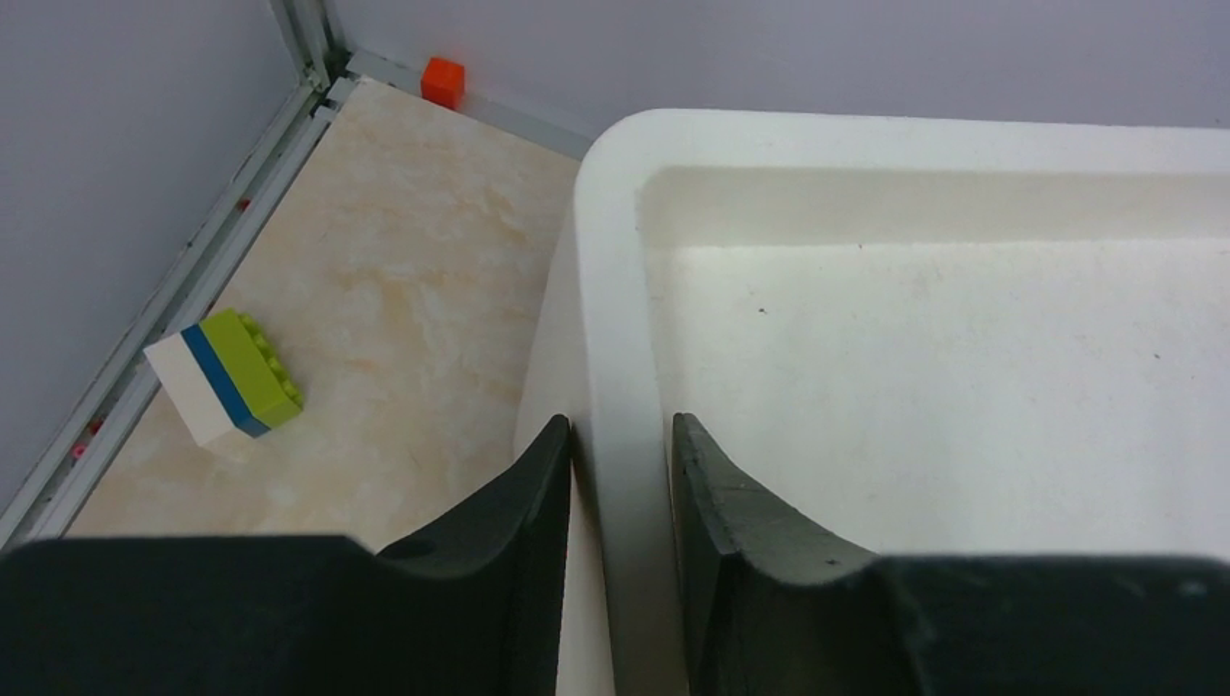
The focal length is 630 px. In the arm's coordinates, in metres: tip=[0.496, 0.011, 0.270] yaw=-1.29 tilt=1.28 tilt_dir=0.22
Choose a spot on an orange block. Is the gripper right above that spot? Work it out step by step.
Orange block: at (441, 83)
Spot straight below the gripper: (625, 429)
Gap right in the image ≈ -0.088 m
Gap up in the image ≈ 0.316 m
Image right, in the arm's axes = (cos(yaw), sin(yaw)) = (cos(-1.29), sin(-1.29)) = (0.277, -0.961)
Image up, in the arm's axes = (-sin(yaw), cos(yaw)) = (0.961, 0.277)
Move = gap right * image right + gap up * image up = -0.088 * (0.277, -0.961) + 0.316 * (0.961, 0.277) = (0.279, 0.172) m
New position = tip + move = (0.496, 0.011) + (0.279, 0.172) = (0.775, 0.183) m
Distance to move = sqrt(0.279^2 + 0.172^2) = 0.328 m
Lined up (within 0.02 m)? 0.328 >= 0.02, so no
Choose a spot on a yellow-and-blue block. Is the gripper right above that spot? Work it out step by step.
Yellow-and-blue block: at (219, 370)
Spot straight below the gripper: (625, 429)
Gap right in the image ≈ -0.176 m
Gap up in the image ≈ 0.079 m
Image right, in the arm's axes = (cos(yaw), sin(yaw)) = (cos(-1.29), sin(-1.29)) = (0.277, -0.961)
Image up, in the arm's axes = (-sin(yaw), cos(yaw)) = (0.961, 0.277)
Move = gap right * image right + gap up * image up = -0.176 * (0.277, -0.961) + 0.079 * (0.961, 0.277) = (0.027, 0.191) m
New position = tip + move = (0.496, 0.011) + (0.027, 0.191) = (0.523, 0.202) m
Distance to move = sqrt(0.027^2 + 0.191^2) = 0.193 m
Lined up (within 0.02 m)? 0.193 >= 0.02, so no
